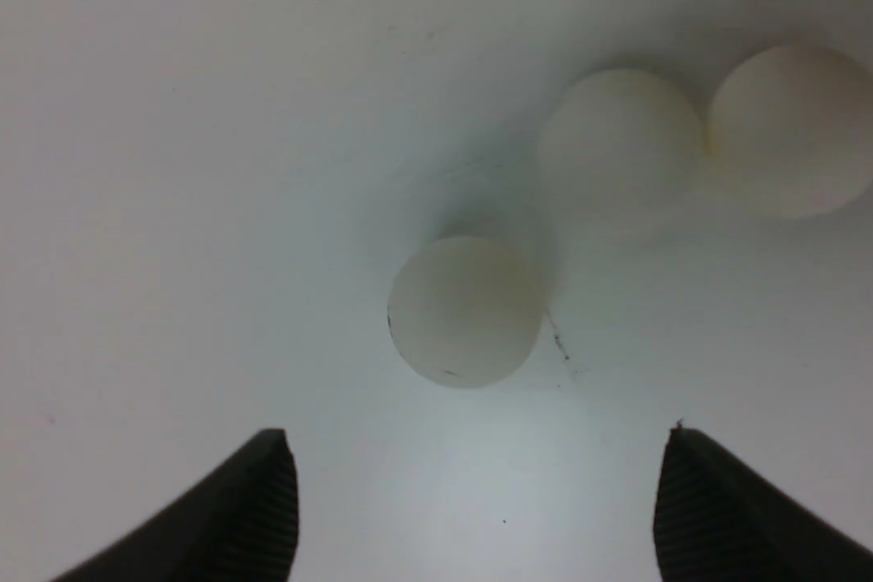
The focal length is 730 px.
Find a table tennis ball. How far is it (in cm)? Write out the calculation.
Location: (800, 115)
Edges: (799, 46), (799, 217)
Size in the image = 217 − 46 = 171 px
Physical size ≈ 3.8 cm
Depth = focal length × physical size / size in the image = 730 × 3.8 / 171 = 16.2 cm
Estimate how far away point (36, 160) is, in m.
0.241
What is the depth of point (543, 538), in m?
0.210
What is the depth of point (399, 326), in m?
0.198
